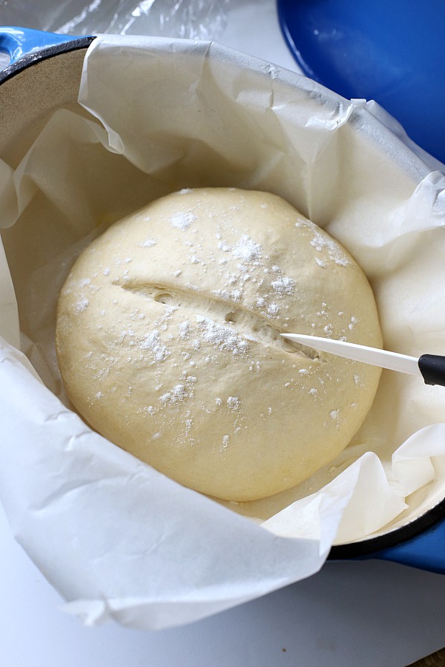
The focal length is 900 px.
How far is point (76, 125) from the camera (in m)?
0.575
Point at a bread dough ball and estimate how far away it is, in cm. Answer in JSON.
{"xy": [219, 342], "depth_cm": 52.4}
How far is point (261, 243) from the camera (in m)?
0.549
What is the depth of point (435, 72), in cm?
59.6
